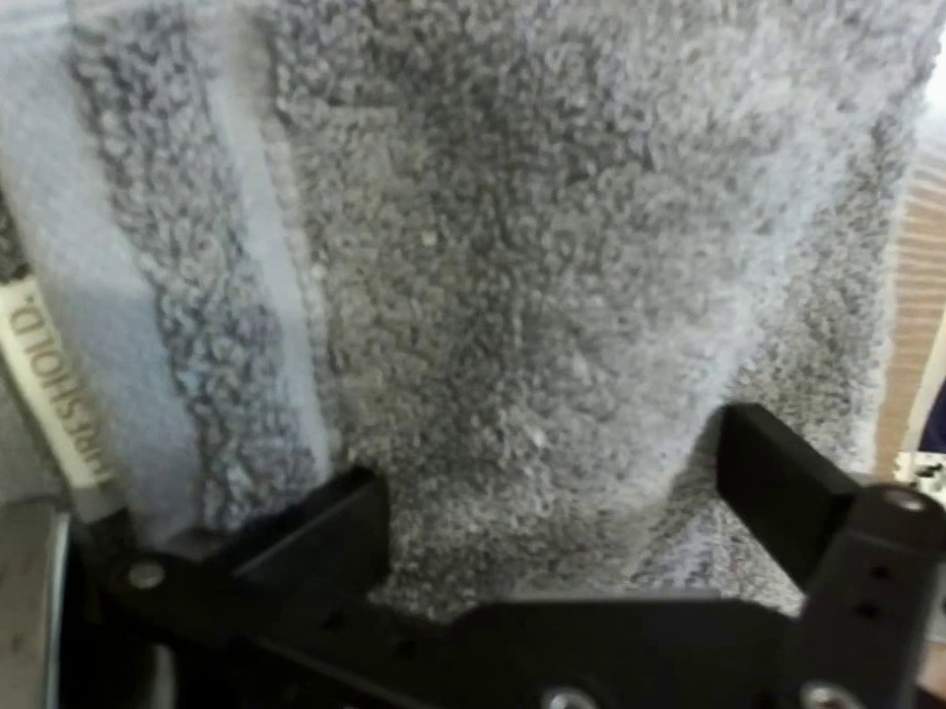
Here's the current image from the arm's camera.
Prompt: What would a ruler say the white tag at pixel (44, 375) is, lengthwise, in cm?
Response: Somewhere around 3.4 cm.

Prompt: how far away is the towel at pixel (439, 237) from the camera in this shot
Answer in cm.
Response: Roughly 12.4 cm from the viewpoint.

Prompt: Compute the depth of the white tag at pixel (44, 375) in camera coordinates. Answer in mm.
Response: 106 mm, roughly.

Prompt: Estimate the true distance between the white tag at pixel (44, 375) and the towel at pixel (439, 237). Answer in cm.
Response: About 6.6 cm, straight-line.

